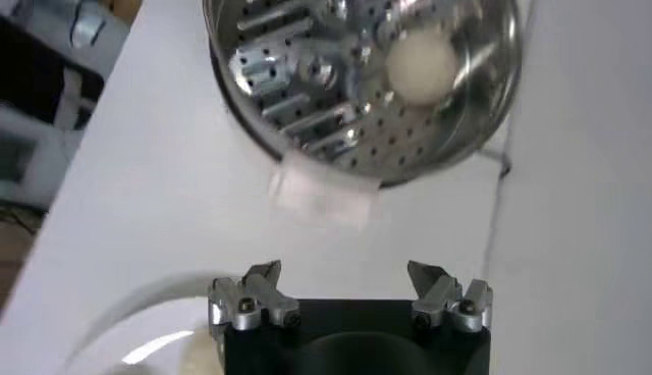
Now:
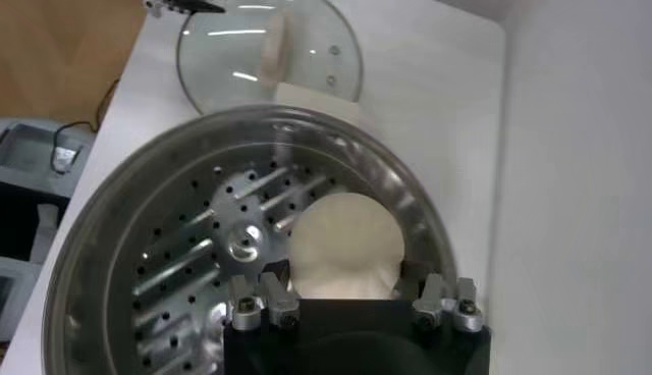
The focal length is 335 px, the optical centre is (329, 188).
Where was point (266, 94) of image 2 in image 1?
out of view
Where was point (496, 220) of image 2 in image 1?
[528, 59]
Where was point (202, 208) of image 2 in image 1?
out of view
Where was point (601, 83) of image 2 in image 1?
out of view
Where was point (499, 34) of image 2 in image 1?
out of view
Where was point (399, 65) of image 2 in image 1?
out of view
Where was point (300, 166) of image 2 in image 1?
out of view
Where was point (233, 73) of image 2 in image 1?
out of view
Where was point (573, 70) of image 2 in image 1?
out of view
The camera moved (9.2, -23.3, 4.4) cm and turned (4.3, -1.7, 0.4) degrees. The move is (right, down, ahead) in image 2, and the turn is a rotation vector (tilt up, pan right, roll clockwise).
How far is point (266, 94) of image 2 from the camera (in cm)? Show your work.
Match in image 1: out of view, so can't triangulate
Depth ≈ 50.4 cm
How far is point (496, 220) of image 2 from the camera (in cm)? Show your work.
Match in image 1: (528, 59)
Lens distortion: small
Without the rotation = (528, 59) rotated by (-4.3, 1.7, -0.4) degrees = (535, 84)
Shift in y = 84 − 220 = -136 px
Pixels from centre = 84 − 188 = -104 px
Depth = (focal length × move down − pixels from centre × move ahead) / shift = (335 × (-23.3) − (-104) × 4.4) / (-136) = (-7805.5 − (-457.6)) / (-136) = -7347.9 / (-136) = 54.0 cm
